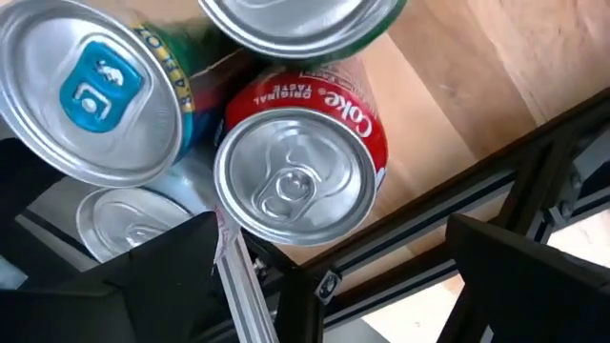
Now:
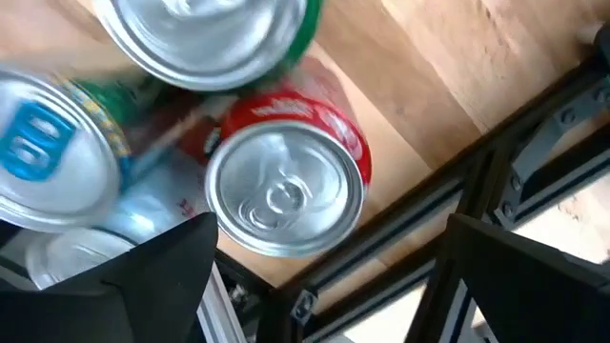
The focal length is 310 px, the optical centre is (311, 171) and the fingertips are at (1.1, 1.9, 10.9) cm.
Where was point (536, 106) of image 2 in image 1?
[607, 99]
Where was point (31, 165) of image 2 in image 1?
[94, 115]
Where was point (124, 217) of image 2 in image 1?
[175, 180]
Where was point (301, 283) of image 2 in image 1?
[325, 264]
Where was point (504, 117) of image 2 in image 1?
[567, 108]
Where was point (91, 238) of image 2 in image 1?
[141, 198]
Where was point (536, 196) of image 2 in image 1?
[596, 194]
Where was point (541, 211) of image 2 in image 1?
[599, 210]
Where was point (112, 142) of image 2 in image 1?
[180, 95]
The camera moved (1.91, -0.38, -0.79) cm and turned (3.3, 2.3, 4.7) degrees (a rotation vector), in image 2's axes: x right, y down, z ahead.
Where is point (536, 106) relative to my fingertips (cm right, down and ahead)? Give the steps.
Same point in image 1: (607, 99)
Lens distortion: small
With the camera's turn undone = (607, 99) rotated by (-3.3, -2.3, -4.7) degrees = (575, 98)
Parallax in x = 575 - 536 = 39 px
Pixels from centre = 575 - 311 = 264 px
Depth = (focal length * move right - pixels from centre * move ahead) / parallax = (310 * 1.91 - 264 * (-0.79)) / 39 = (592.1 - (-208.56)) / 39 = 800.66 / 39 = 20.5 cm
Right of the camera: about 15.0 cm
Down from the camera: about -4.4 cm
From the fingertips = (right, down, depth) - fingertips = (15.0, -4.4, 20.5) - (1.1, 1.9, 10.9) = (13.9, -6.3, 9.6) cm
If I closed now, would that point be between the fingertips? no
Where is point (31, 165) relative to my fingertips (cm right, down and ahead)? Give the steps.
Same point in image 1: (94, 115)
Lens distortion: small
With the camera's turn undone = (94, 115) rotated by (-3.3, -2.3, -4.7) degrees = (73, 151)
Parallax in x = 73 - 31 = 42 px
Pixels from centre = 73 - 311 = -238 px
Depth = (focal length * move right - pixels from centre * move ahead) / parallax = (310 * 1.91 - (-238) * (-0.79)) / 42 = (592.1 - 188.02) / 42 = 404.08 / 42 = 9.6 cm
Right of the camera = (x - centre x) * depth / focal length = (31 - 311) * 9.6 / 310 = -8.7 cm
Down from the camera = (y - centre y) * depth / focal length = (165 - 171) * 9.6 / 310 = -0.2 cm
From the fingertips = (right, down, depth) - fingertips = (-8.7, -0.2, 9.6) - (1.1, 1.9, 10.9) = (-9.8, -2.1, -1.3) cm
If I closed now, would that point be between the fingertips? no
